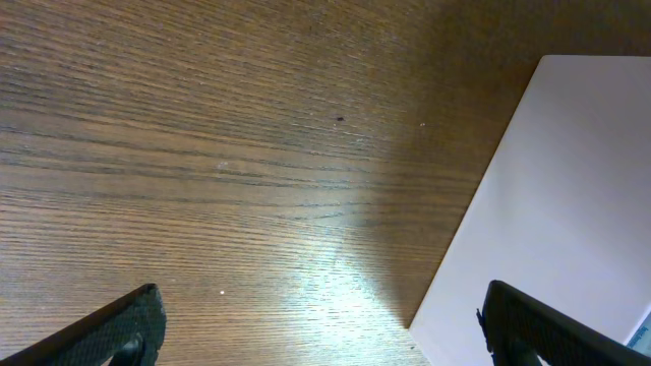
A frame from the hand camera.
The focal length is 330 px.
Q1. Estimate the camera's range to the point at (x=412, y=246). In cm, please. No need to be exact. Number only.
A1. 20

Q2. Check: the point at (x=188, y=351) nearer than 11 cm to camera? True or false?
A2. False.

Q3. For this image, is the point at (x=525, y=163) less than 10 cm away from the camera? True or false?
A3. False.

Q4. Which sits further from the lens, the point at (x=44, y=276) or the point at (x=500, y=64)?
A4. point at (x=500, y=64)

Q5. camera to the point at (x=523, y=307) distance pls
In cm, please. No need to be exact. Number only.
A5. 8

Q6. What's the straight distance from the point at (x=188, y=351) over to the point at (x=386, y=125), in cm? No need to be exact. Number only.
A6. 15

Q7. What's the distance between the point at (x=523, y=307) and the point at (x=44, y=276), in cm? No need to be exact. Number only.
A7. 17

